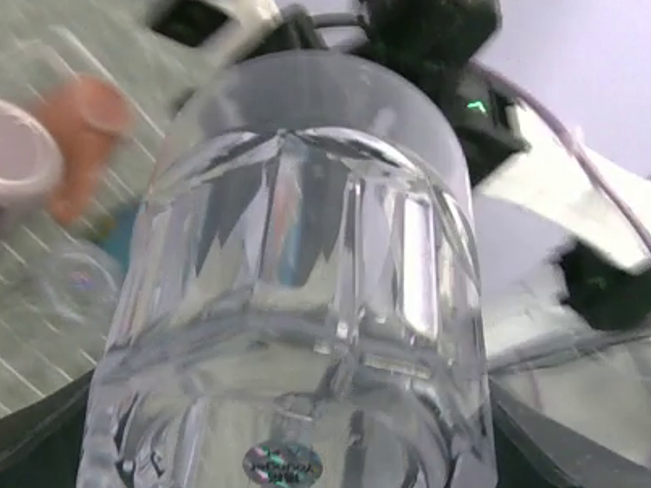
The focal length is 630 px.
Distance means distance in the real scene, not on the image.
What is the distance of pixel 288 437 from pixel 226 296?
0.077 feet

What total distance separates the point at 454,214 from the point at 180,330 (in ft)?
0.186

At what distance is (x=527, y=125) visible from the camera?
17.88 inches

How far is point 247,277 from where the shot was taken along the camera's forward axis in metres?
0.091

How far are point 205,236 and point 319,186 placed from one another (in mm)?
20

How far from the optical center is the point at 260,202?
0.101m

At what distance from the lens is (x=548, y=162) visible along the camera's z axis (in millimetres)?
453

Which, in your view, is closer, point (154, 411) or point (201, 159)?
point (154, 411)

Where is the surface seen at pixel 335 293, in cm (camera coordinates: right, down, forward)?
(0.1, 0.7, 9.0)

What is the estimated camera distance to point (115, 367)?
0.297 feet

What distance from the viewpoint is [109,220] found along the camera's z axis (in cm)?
55.4

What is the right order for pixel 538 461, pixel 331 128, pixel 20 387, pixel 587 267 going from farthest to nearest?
pixel 587 267
pixel 20 387
pixel 331 128
pixel 538 461

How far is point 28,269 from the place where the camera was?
1.871ft

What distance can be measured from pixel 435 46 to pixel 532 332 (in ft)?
1.197

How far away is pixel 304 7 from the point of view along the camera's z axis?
0.854 m

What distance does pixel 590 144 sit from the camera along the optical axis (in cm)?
86.7

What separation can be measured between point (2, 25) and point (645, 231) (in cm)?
64.6

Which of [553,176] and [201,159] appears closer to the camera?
[201,159]

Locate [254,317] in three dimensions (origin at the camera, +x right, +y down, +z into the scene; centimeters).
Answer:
(-1.0, 1.0, 8.5)

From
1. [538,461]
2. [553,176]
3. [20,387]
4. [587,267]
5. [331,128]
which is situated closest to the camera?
[538,461]

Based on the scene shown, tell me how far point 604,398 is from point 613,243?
0.610 metres

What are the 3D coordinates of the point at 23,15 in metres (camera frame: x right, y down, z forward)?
(-0.323, -0.243, 0.692)
